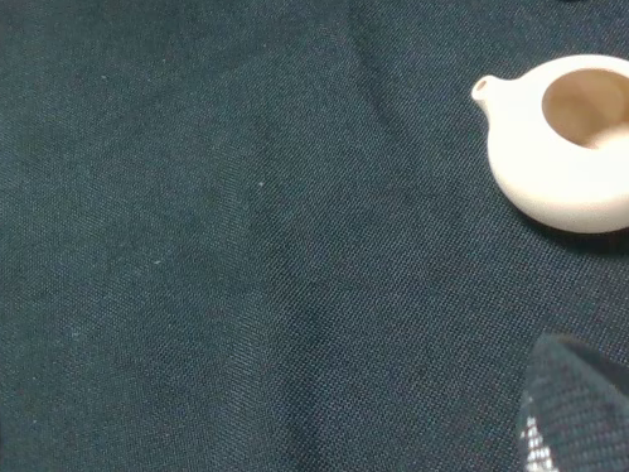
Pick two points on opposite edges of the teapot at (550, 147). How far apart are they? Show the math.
Real size ≈ 7.7 cm
Endpoints: (550, 61), (550, 225)
Size in pixels = 225 - 61 = 164 px
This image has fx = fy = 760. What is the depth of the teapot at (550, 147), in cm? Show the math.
Depth = focal length · real size / size in pixels = 760 · 7.7 / 164 = 35.7 cm
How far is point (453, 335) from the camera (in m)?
0.354
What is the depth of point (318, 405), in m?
0.345
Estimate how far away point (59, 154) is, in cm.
44.2
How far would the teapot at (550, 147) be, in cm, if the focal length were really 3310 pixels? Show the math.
Depth = focal length · real size / size in pixels = 3310 · 7.7 / 164 = 155.4 cm
